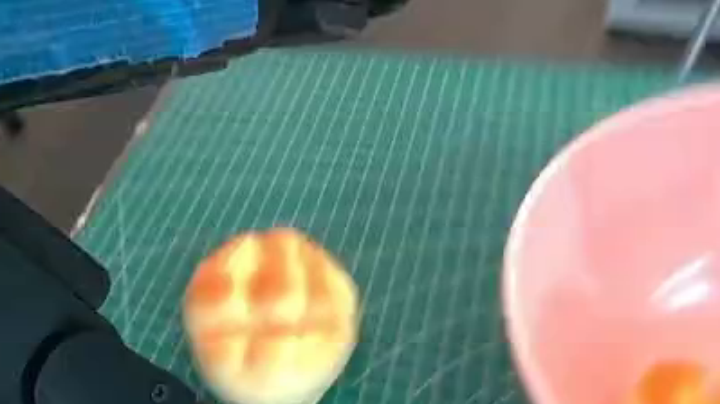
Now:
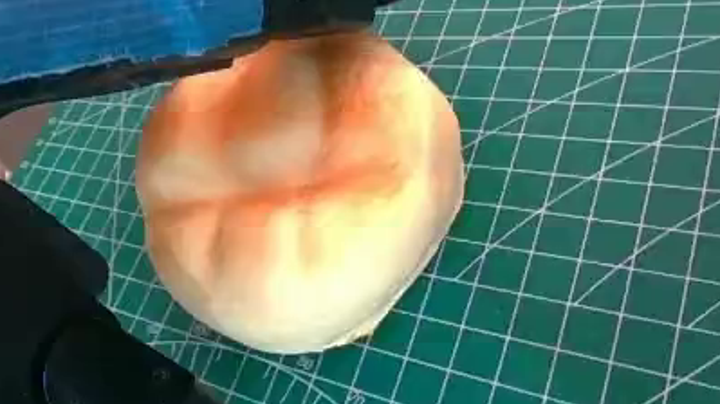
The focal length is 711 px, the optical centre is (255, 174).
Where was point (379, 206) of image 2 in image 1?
[331, 340]
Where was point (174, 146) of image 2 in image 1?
[224, 299]
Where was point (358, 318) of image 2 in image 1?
[312, 397]
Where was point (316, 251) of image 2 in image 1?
[302, 360]
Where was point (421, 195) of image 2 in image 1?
[347, 337]
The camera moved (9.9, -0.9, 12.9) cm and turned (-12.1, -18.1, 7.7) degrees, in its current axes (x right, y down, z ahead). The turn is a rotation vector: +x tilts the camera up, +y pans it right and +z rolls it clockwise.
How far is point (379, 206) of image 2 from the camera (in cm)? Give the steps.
In image 1: (331, 340)
Lens distortion: small
Without the rotation = (331, 340) rotated by (12.1, 18.1, -7.7) degrees = (583, 166)
Parallax in x = 583 - 379 = 204 px
Pixels from centre = 583 - 255 = 328 px
Depth = (focal length * move right - pixels from centre * move ahead) / parallax = (711 * 9.9 - 328 * 12.9) / 204 = (7038.9 - 4231.2) / 204 = 2807.7 / 204 = 13.8 cm
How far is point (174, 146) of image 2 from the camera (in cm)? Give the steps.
In image 1: (224, 299)
Lens distortion: small
Without the rotation = (224, 299) rotated by (12.1, 18.1, -7.7) degrees = (460, 136)
Parallax in x = 460 - 174 = 286 px
Pixels from centre = 460 - 255 = 205 px
Depth = (focal length * move right - pixels from centre * move ahead) / parallax = (711 * 9.9 - 205 * 12.9) / 286 = (7038.9 - 2644.5) / 286 = 4394.4 / 286 = 15.4 cm
